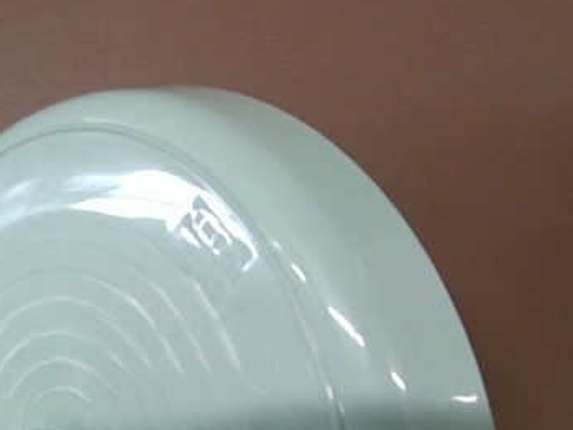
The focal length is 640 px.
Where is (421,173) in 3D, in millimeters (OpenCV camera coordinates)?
(49, -15, 229)

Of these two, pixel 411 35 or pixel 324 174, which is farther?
pixel 411 35

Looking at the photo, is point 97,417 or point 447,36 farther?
point 447,36

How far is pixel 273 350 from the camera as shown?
0.368 ft

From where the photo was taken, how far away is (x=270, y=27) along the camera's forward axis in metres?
0.233

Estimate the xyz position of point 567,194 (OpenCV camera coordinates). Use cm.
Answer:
(10.4, -0.8, 23.2)

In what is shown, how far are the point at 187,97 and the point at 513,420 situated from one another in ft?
0.533

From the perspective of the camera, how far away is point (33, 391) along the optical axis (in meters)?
0.146

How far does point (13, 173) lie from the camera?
0.145 metres

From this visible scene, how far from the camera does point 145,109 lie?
0.131m

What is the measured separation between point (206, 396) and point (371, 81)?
147mm

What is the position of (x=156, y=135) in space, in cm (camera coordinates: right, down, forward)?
(-2.6, -1.6, 12.6)

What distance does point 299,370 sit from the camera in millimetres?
109

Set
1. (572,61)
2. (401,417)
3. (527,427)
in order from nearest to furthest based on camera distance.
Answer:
(401,417)
(527,427)
(572,61)

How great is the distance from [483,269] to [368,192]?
11.7cm

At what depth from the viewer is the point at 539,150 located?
234 millimetres

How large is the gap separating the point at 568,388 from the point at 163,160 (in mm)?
173

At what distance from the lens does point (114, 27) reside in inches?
9.01

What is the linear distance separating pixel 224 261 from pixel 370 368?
3.3 cm

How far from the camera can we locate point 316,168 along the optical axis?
4.80 inches

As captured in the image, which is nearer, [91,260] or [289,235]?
[289,235]

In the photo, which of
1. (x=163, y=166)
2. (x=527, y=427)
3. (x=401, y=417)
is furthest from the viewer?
(x=527, y=427)
